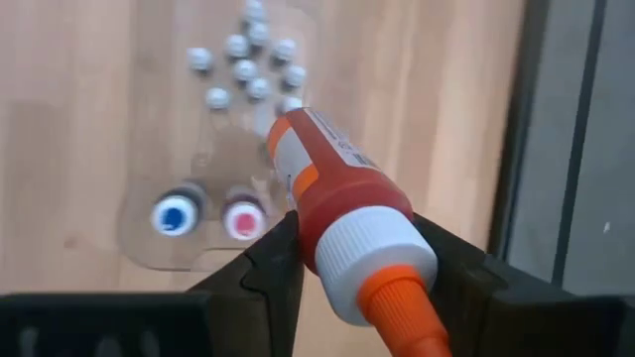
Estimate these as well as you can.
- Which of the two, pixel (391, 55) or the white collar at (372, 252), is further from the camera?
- pixel (391, 55)
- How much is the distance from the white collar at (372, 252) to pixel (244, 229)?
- 18.1 centimeters
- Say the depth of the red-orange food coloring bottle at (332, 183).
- 9.1 centimeters
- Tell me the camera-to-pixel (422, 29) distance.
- 36.9 centimeters
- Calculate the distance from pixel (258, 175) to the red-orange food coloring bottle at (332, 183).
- 25.6 centimeters
